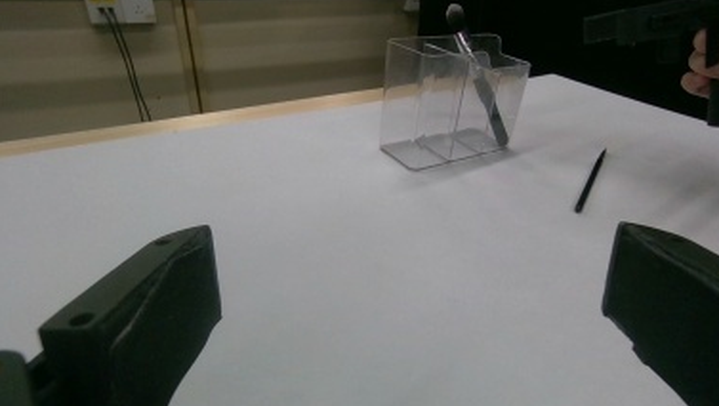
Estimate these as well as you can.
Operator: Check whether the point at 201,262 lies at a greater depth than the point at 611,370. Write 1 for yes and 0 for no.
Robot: 0
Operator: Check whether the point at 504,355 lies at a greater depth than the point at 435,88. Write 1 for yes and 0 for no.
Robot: 0
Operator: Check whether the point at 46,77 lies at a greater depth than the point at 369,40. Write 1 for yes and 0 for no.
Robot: 0
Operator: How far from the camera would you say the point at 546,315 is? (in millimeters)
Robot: 230
